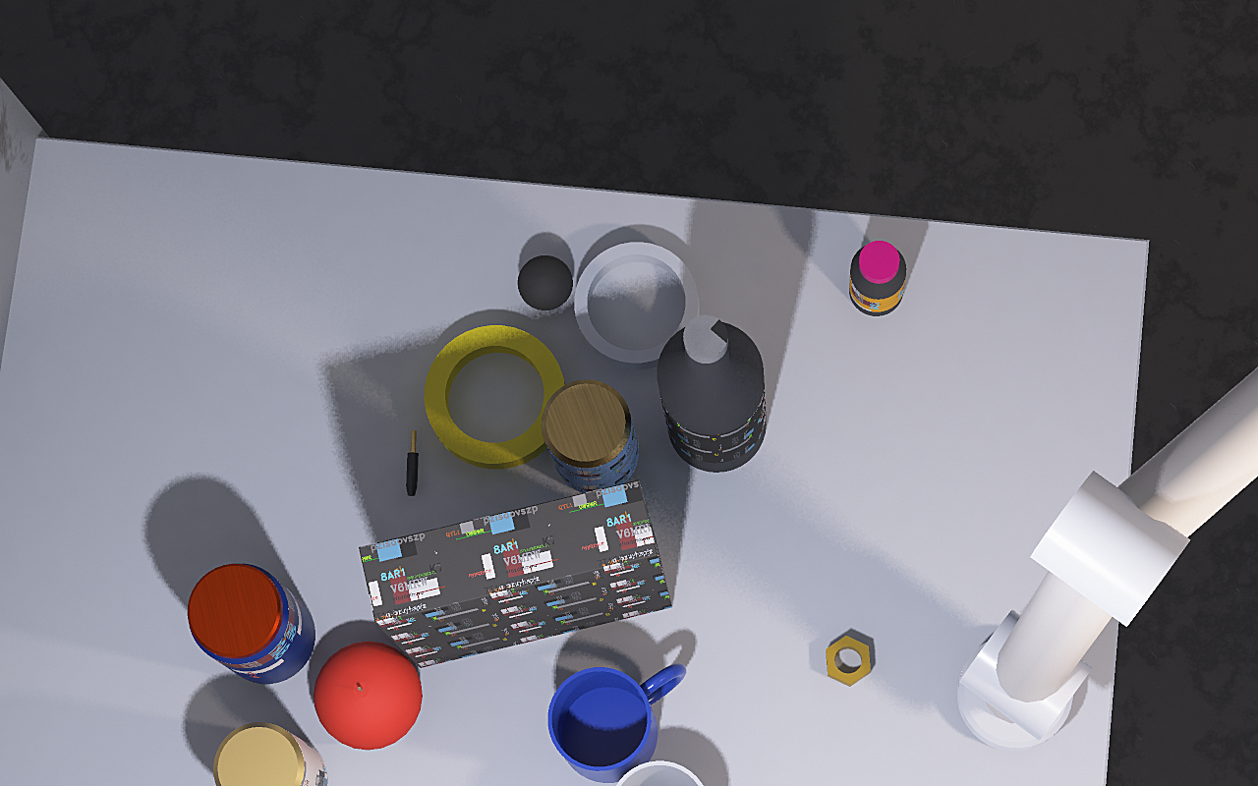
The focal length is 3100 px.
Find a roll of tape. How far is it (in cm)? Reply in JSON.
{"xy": [608, 264], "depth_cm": 238.9}
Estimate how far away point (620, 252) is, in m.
2.386
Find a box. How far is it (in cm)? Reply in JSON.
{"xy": [517, 576], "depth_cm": 210.0}
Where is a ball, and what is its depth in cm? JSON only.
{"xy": [544, 283], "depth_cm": 236.5}
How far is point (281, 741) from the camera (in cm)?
222.3
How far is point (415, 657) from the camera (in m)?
2.294
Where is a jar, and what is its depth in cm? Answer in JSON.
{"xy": [251, 623], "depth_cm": 221.1}
